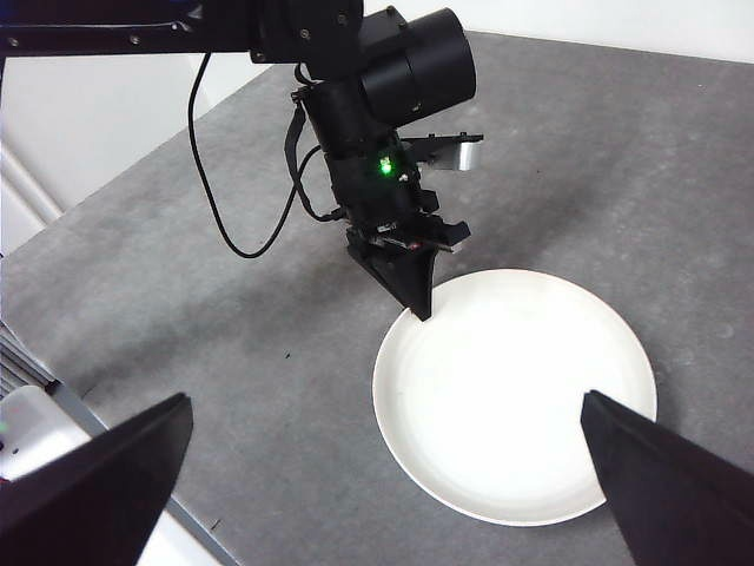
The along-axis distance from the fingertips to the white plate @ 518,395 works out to 263 mm.
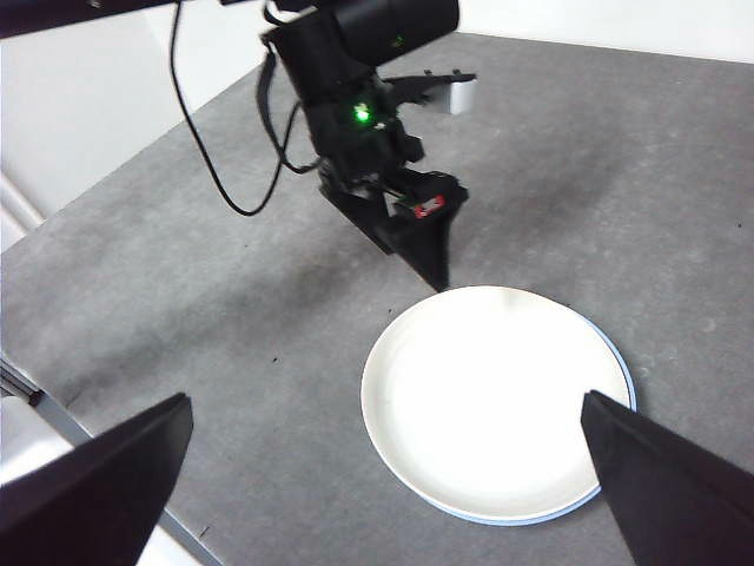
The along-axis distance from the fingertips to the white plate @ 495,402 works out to 262 mm.
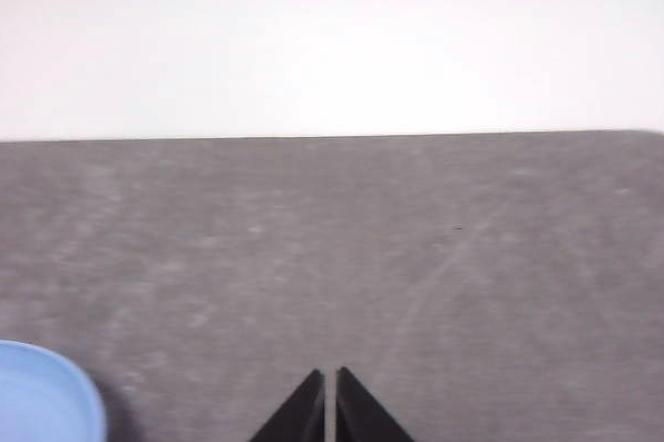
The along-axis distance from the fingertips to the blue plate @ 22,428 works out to 113 mm.
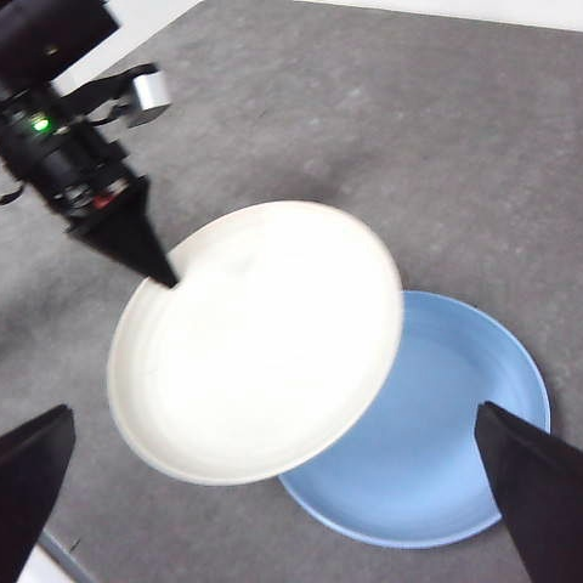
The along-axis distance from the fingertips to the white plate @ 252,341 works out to 214 mm.
